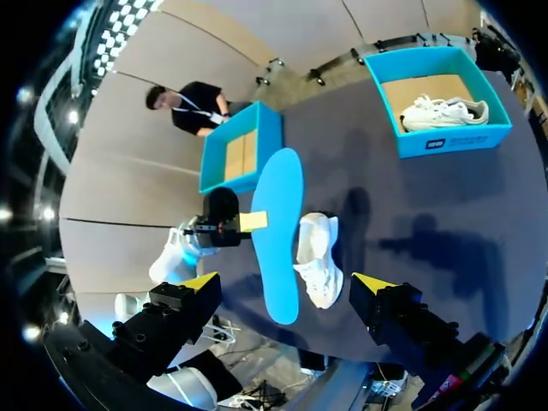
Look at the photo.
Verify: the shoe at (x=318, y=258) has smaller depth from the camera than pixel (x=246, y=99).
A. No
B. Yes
B. Yes
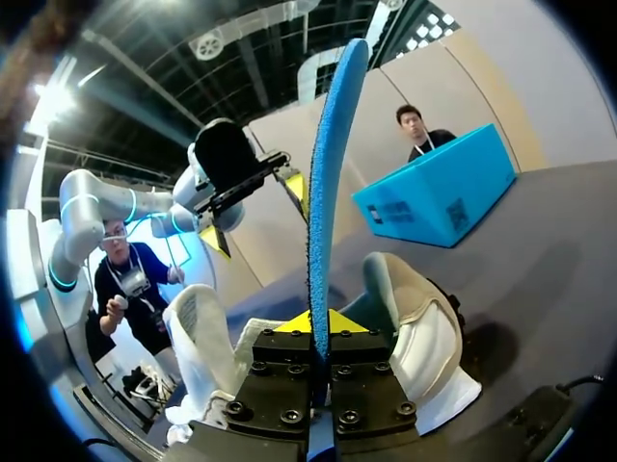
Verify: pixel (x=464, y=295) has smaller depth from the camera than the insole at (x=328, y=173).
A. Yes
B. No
B. No
